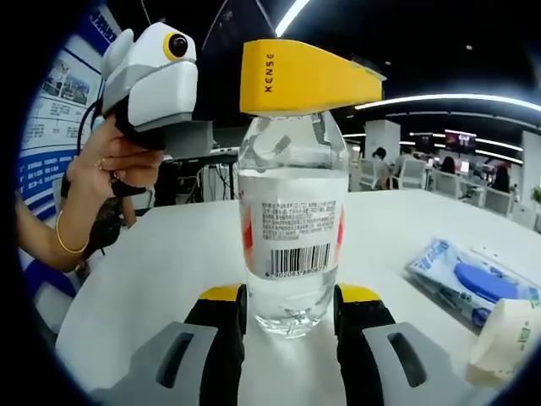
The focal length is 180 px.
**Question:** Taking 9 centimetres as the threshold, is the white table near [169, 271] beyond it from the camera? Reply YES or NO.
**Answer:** YES

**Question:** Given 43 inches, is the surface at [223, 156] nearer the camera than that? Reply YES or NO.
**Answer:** YES

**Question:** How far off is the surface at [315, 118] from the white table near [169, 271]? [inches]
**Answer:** It comes to 8.7 inches.

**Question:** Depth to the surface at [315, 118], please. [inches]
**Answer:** Its depth is about 2.7 inches.

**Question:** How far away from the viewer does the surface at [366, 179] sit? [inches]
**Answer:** Its depth is about 121.4 inches.

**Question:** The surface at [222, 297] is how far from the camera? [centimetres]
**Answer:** 8.4 centimetres or so.

